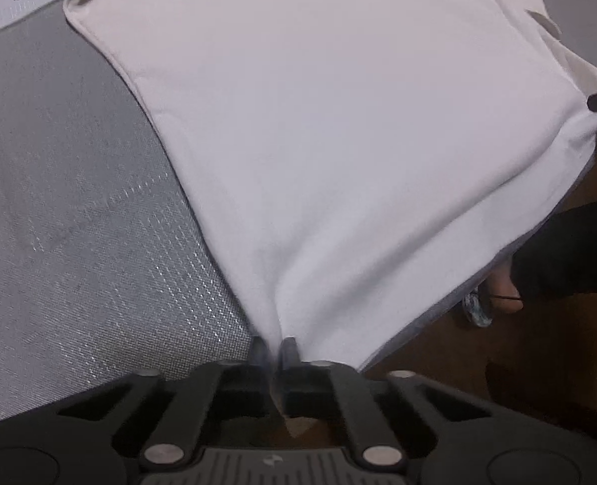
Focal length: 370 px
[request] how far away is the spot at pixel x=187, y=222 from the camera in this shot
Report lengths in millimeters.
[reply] It's roughly 195 millimeters from the lens.
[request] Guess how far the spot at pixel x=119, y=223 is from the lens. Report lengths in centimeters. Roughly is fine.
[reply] 19 centimeters or so.
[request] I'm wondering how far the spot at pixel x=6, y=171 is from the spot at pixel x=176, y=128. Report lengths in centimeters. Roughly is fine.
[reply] My estimate is 11 centimeters.
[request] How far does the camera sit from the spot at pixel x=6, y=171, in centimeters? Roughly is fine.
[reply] It's roughly 17 centimeters from the lens.
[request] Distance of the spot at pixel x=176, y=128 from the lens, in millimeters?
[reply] Around 199 millimeters.
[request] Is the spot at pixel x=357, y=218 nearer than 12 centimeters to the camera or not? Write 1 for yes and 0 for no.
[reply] 0
